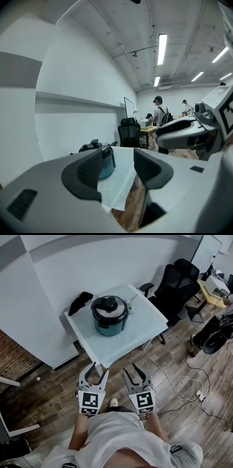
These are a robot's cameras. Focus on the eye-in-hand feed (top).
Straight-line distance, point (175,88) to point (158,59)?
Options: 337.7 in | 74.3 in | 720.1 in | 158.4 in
158.4 in
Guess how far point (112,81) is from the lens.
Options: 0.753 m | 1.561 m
1.561 m
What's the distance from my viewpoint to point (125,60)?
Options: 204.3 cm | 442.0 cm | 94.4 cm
204.3 cm
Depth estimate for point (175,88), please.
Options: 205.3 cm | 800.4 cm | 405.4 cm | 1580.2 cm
405.4 cm
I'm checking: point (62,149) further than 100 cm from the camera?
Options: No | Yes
No
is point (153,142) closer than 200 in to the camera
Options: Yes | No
Yes
